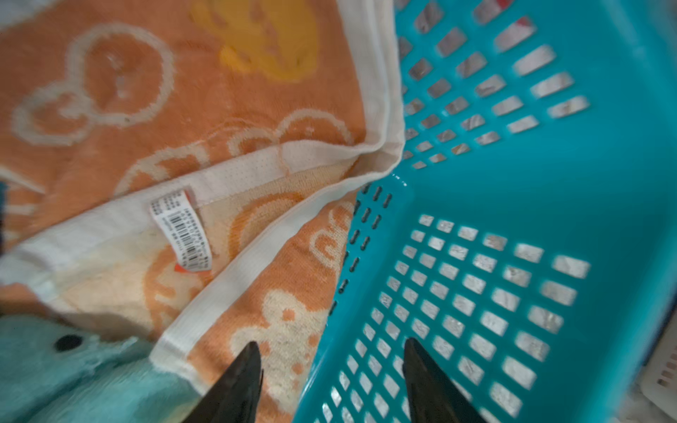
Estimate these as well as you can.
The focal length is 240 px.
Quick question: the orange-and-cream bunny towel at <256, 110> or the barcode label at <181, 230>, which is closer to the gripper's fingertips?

barcode label

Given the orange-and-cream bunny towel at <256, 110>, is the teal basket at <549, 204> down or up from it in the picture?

down

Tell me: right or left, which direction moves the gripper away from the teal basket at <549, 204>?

left

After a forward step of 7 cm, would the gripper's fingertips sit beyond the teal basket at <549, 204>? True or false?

true

